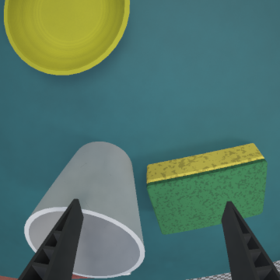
Q1. Please give distance of the cup at (99, 197) from pixel (171, 209). Give it in inches.
A1. 3.4 inches

Q2. Please give distance of pixel (268, 244) from the bowl at (64, 32). Give it in inches.
A2. 13.6 inches

Q3. Please give distance of the sponge at (207, 188) from pixel (246, 100). Give it in inches.
A3. 3.0 inches

Q4. Please give distance of pixel (214, 151) from pixel (68, 130). Give it in inches.
A4. 5.0 inches

Q5. Please give distance of pixel (128, 126) from pixel (26, 210). Give it in inches.
A5. 6.5 inches

Q6. Distance of pixel (171, 209) from the lens (inches)?
A6. 7.6 inches

Q7. Please tell me the depth of the cup at (99, 197) as seen from the camera. Give it in inches.
A7. 5.1 inches

